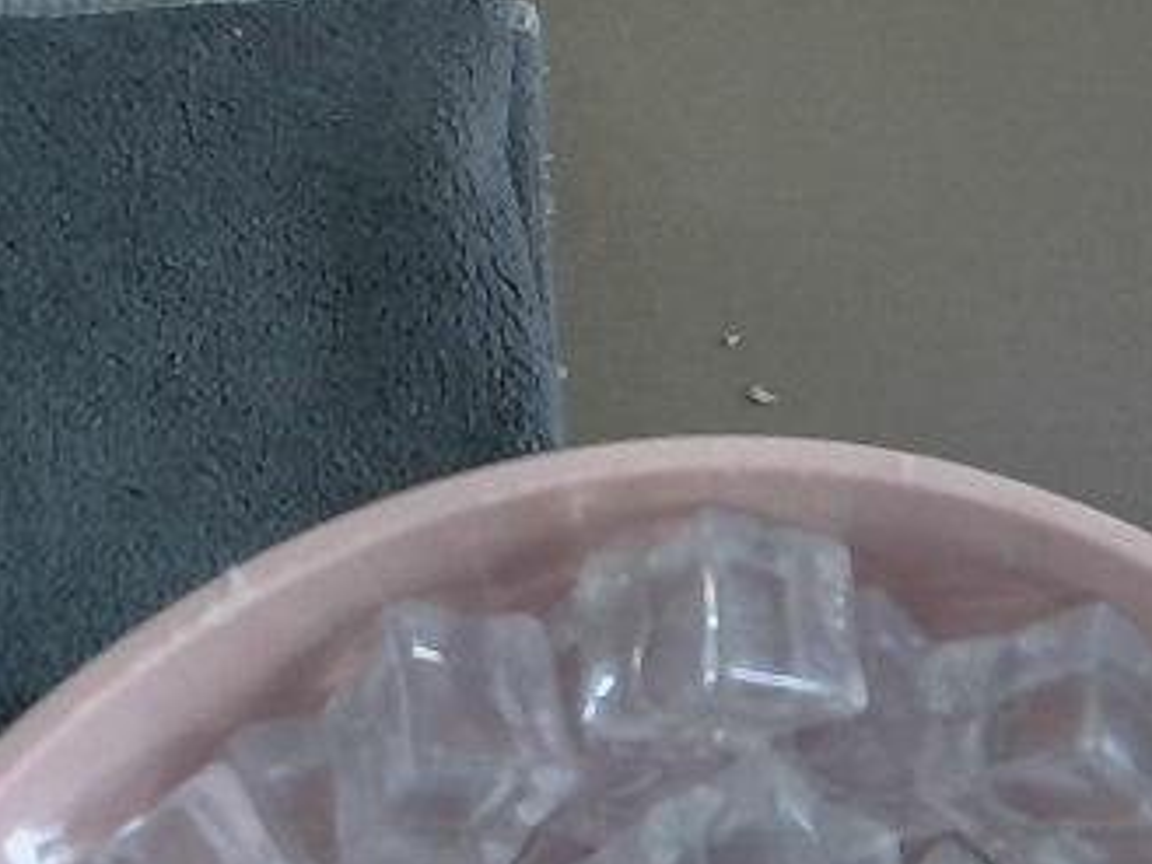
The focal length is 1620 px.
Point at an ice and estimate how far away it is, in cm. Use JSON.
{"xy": [449, 739], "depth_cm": 18.4}
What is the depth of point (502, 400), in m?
0.244
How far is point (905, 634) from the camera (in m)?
0.179
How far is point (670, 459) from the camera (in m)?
0.163
